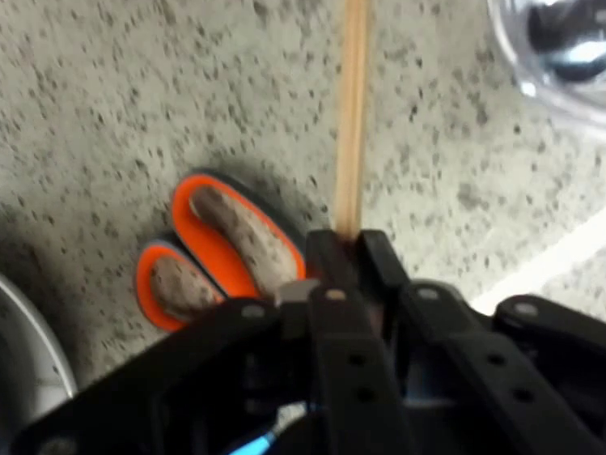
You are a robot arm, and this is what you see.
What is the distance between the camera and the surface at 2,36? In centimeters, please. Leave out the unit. 24.8
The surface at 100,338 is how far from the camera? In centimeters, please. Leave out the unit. 27.1
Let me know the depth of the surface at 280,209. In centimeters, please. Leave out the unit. 24.5
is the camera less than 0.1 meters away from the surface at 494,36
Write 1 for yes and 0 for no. 0
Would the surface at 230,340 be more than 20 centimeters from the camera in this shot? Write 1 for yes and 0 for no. 0
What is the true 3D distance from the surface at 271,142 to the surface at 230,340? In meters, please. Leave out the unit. 0.140
